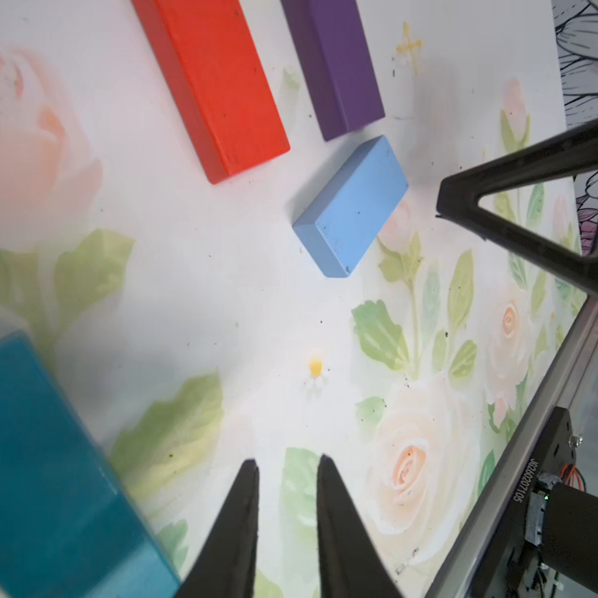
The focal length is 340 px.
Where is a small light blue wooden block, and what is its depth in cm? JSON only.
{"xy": [339, 225], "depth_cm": 14.0}
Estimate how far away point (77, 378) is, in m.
0.099
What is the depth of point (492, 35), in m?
0.246
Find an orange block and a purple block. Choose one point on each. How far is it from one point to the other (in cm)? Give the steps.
Orange block: pixel (200, 36), depth ≈ 10.3 cm
Purple block: pixel (323, 21), depth ≈ 13.2 cm
Difference across the image ≈ 4.8 cm
Depth difference = 13.2 − 10.3 = 2.9 cm
Total distance = √(difference across the image² + depth difference²) = √(4.8² + 2.9²) = 5.6 cm
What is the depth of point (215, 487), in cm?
12.7
